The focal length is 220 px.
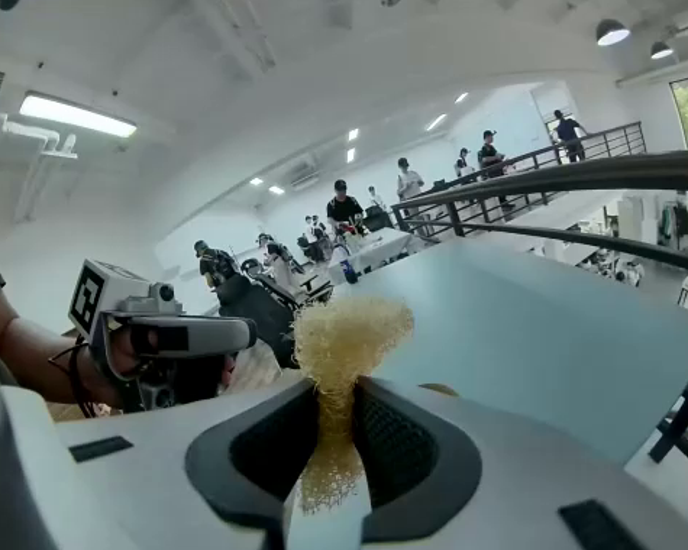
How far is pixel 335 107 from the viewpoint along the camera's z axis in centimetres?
249.3

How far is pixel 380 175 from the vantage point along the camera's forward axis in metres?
5.646

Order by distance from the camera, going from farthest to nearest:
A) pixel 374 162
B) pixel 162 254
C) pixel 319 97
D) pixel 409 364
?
pixel 374 162, pixel 162 254, pixel 319 97, pixel 409 364

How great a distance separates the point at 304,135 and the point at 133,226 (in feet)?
9.964

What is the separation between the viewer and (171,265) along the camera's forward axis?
122.33 inches

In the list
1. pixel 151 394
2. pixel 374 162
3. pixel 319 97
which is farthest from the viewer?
pixel 374 162

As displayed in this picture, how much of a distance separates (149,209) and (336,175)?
4.430 m

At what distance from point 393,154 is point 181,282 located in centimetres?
583.4

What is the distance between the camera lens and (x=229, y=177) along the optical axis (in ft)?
8.904

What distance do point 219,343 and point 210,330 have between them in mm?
13

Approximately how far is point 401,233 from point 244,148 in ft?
7.974

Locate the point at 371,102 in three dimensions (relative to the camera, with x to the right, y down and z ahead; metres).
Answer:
(0.396, -2.363, 2.492)

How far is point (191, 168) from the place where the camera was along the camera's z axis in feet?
8.547

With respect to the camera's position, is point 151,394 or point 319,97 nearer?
point 151,394

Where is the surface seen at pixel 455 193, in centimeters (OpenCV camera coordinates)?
(67.5, -49.0, 118.9)

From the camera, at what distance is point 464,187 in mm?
1085

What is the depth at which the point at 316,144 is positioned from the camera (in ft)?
8.755

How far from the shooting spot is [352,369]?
0.098 m

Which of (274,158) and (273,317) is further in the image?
(274,158)

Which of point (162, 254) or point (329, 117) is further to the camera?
point (162, 254)

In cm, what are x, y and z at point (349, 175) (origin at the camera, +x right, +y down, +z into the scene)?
(17.0, -270.6, 560.8)

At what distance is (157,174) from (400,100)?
383.2 centimetres

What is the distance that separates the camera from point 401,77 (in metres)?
2.364
